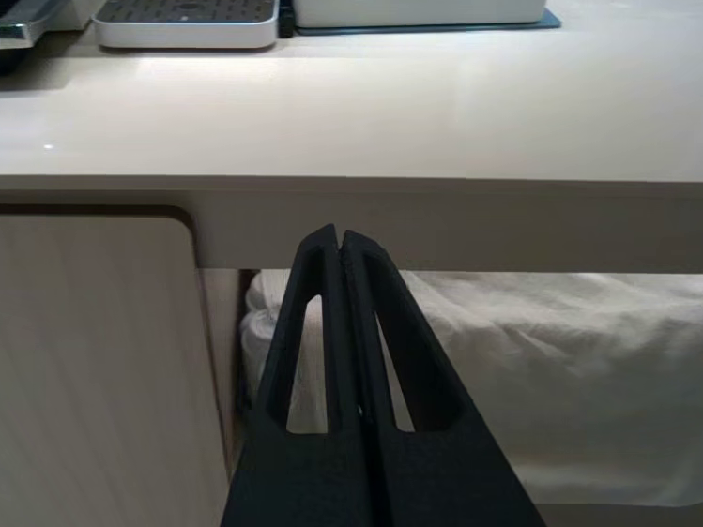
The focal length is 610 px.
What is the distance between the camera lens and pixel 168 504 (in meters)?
0.806

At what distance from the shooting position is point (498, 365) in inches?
31.92

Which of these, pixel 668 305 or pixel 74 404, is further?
pixel 668 305

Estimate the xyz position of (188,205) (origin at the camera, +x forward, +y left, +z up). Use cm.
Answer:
(47.6, 13.1, 4.6)

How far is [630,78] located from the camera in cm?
61.9

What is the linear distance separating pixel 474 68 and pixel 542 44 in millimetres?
106

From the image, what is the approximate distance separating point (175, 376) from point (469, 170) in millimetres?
352

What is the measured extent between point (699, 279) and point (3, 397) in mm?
857

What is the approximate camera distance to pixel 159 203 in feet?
1.546

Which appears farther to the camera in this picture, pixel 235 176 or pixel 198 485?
pixel 198 485

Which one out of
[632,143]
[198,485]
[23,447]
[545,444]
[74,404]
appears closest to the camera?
[632,143]

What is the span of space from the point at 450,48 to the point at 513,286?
0.326 meters

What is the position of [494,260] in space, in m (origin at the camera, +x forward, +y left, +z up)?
(0.534, -0.118, 0.002)

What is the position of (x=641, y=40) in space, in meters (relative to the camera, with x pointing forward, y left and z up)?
(0.693, -0.306, 0.237)

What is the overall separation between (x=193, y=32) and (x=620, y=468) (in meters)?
0.765

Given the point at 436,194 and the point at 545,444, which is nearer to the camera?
the point at 436,194

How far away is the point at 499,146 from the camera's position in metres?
0.511

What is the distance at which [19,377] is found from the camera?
0.602 meters

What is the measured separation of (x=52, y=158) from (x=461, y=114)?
34.4cm

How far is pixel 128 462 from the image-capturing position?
72.8 cm

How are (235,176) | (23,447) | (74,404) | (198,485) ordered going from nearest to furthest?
1. (235,176)
2. (74,404)
3. (23,447)
4. (198,485)

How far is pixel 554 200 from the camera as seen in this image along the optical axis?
0.492 m

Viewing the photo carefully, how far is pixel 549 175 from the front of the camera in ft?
1.589
